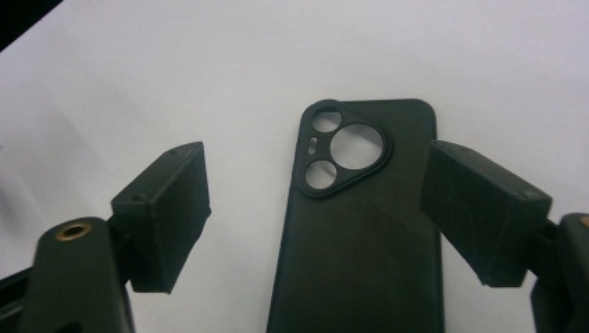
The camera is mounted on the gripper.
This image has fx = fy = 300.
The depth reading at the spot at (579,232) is 6.2 centimetres.
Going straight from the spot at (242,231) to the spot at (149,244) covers 10.5 centimetres.
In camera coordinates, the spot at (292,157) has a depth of 18.7 centimetres.
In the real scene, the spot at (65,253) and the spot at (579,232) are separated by 10.6 centimetres, point to point.
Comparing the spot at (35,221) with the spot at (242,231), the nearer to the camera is the spot at (242,231).
